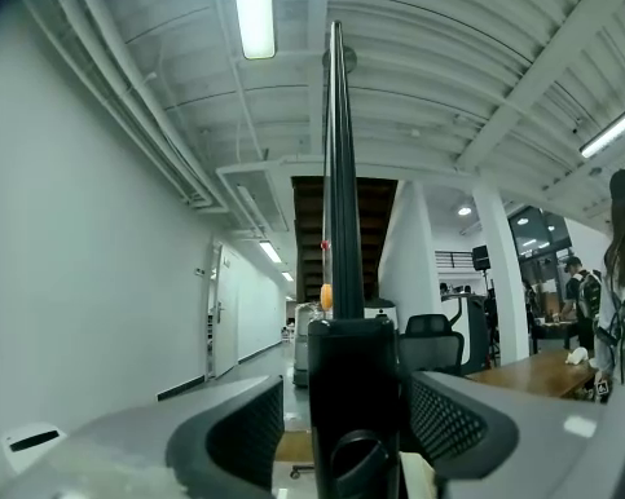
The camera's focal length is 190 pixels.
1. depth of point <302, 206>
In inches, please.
97.6 inches.
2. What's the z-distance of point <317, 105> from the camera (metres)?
1.371 metres.
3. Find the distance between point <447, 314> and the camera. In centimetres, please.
173.0 centimetres.
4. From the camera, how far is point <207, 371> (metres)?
2.355 metres.
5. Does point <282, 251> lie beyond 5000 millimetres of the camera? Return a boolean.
False
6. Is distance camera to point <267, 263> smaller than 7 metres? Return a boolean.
True
